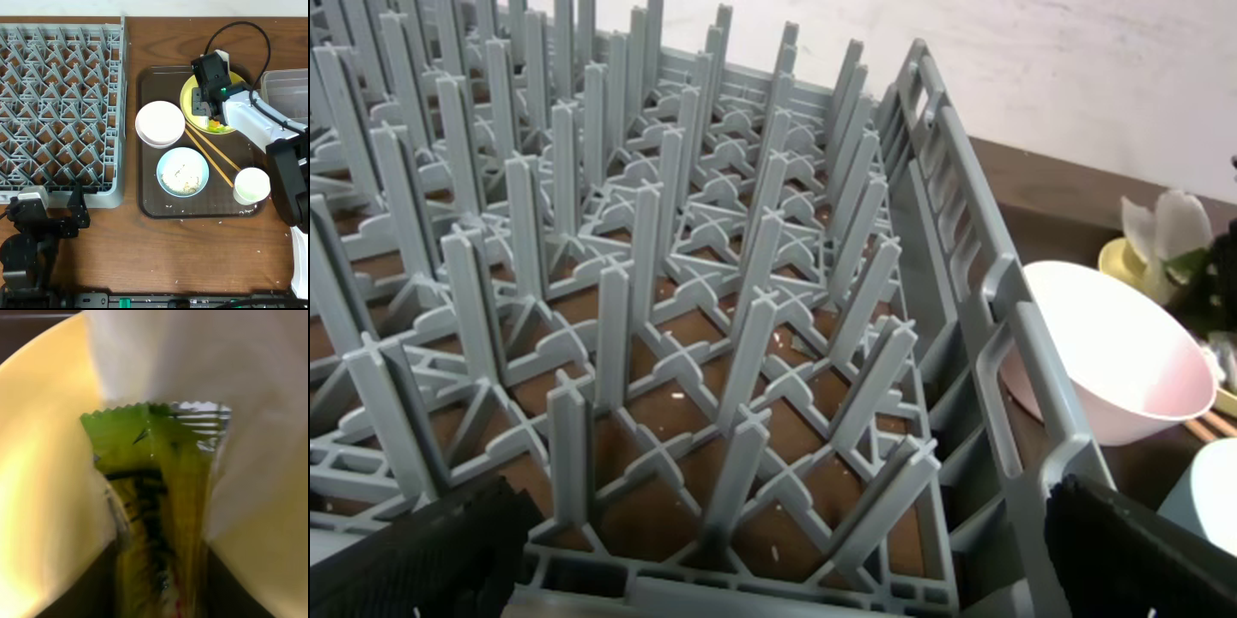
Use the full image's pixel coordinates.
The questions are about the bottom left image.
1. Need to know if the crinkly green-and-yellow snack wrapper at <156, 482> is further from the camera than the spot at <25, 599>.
Nope
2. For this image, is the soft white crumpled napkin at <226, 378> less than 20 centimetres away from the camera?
Yep
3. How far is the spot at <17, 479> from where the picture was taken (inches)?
Around 4 inches
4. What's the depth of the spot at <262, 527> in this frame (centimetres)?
Around 10 centimetres
